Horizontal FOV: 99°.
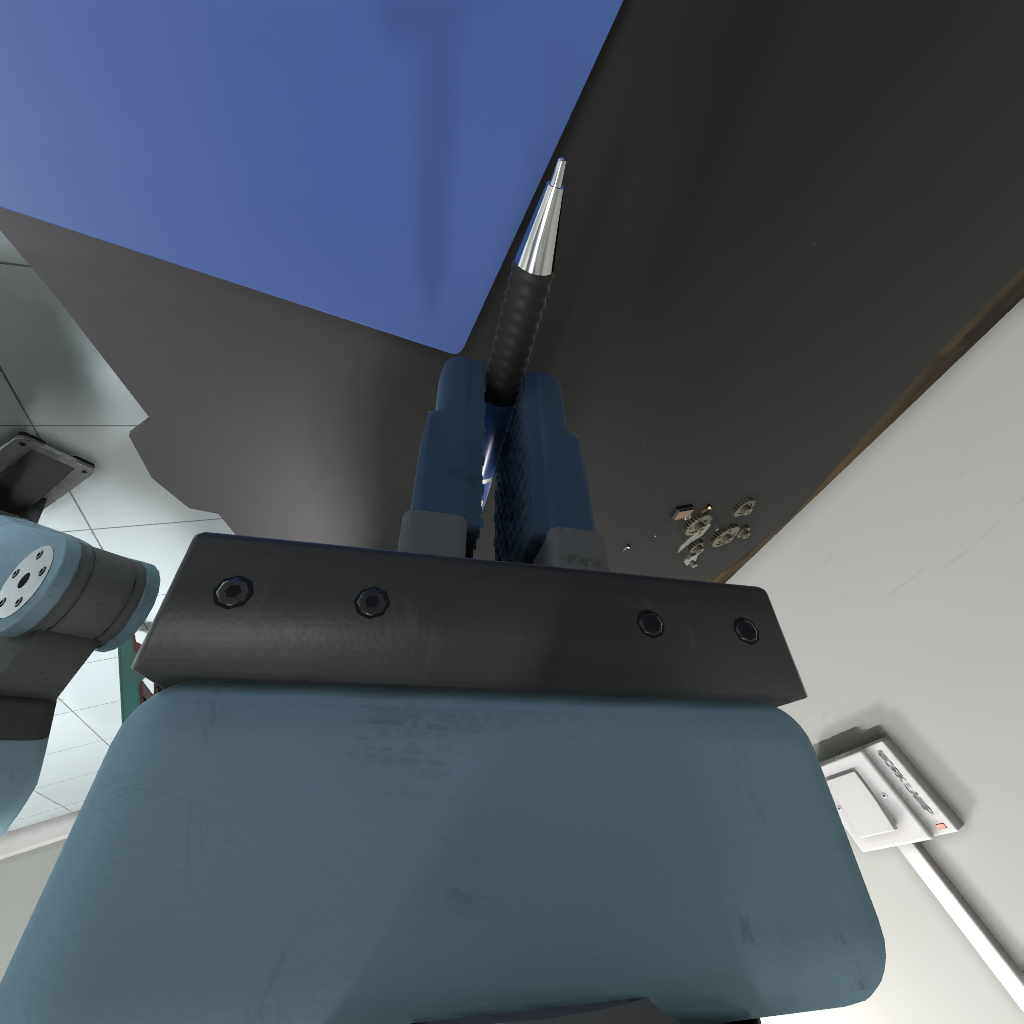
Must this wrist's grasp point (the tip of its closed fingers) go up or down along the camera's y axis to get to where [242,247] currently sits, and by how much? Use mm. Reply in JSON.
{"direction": "up", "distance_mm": 50}

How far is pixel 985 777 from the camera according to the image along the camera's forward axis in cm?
41.2

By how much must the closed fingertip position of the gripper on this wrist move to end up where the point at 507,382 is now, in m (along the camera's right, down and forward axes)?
(0.005, -0.004, -0.021)

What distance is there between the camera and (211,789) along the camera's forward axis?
45 millimetres

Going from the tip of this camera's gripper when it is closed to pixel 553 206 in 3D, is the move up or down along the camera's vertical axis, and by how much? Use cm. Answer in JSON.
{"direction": "up", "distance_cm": 2.8}

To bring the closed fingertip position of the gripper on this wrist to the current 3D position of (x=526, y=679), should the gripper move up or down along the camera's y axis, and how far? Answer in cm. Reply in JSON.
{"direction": "down", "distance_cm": 5.1}

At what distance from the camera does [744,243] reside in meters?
0.209

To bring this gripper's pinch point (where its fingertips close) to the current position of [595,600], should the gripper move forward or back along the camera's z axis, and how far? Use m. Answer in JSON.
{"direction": "back", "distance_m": 0.058}

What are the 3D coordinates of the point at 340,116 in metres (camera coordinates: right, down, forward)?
(-0.045, -0.105, 0.116)

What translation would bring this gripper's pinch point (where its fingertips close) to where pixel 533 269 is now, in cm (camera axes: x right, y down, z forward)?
(1.0, -2.0, -4.2)

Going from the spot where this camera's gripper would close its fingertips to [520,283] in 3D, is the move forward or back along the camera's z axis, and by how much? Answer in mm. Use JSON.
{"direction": "back", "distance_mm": 39}

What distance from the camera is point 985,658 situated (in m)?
0.404

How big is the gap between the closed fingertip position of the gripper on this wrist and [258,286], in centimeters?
8.5

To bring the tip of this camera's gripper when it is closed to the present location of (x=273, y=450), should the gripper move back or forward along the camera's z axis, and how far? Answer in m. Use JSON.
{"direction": "forward", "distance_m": 0.065}

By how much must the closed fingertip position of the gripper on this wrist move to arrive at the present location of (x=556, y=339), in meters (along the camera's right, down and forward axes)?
(0.027, -0.055, 0.080)

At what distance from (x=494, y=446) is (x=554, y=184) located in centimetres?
6.4

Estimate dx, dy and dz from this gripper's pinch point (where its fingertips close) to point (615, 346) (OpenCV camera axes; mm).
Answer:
(60, -58, 96)

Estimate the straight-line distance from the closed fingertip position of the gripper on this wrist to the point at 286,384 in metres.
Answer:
0.099
